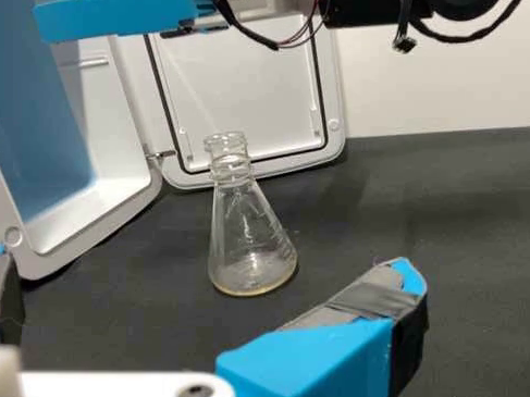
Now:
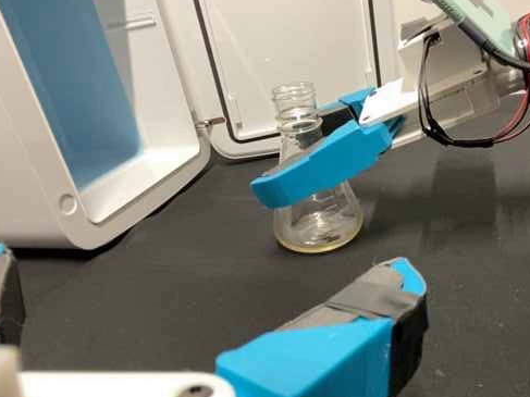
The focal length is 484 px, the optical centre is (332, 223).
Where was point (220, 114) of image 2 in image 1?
[171, 147]
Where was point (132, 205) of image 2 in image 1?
[79, 236]
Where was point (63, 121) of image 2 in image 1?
[14, 153]
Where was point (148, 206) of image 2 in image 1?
[95, 236]
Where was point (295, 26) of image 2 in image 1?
[244, 68]
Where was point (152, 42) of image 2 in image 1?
[105, 80]
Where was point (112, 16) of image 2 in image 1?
[66, 55]
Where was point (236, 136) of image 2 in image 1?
[187, 168]
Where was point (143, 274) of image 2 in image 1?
[85, 304]
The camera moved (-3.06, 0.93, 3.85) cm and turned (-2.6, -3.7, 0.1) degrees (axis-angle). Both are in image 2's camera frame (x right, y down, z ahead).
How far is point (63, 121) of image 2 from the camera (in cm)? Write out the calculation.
Match in image 1: (14, 153)
Lens distortion: too large to triangulate
Depth by eye ~ 61.7 cm
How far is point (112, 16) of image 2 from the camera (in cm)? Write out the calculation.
Match in image 1: (66, 55)
Lens distortion: small
Without the rotation = (66, 55) rotated by (2.6, 3.7, -0.1) degrees = (101, 36)
Shift in y = 36 - 16 = 20 px
Pixels from centre = 36 - 223 = -187 px
Depth = (focal length * move down - pixels from centre * move ahead) / shift = (484 * 0.93 - (-187) * 3.85) / 20 = (450.12 - (-719.95)) / 20 = 1170.07 / 20 = 58.5 cm
